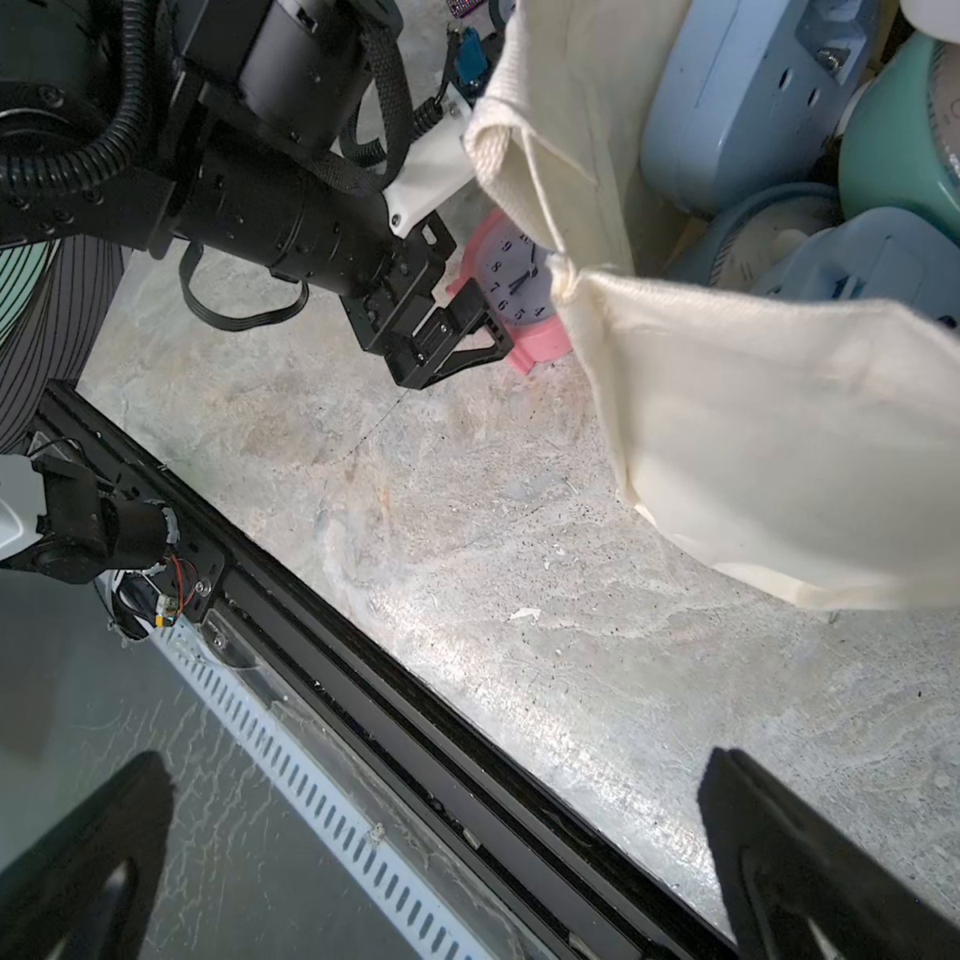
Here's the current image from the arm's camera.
For the bag at (x=809, y=458), give the up-or-down offset from the gripper's boresight in the wrist image. Answer: up by 30mm
Left/right offset of the clock at (x=518, y=282) with respect to the end effector? Answer: right by 64mm
Tell me whether the clock at (x=518, y=282) is above or below the gripper axis in the wrist view, and how far. Answer: up by 29mm
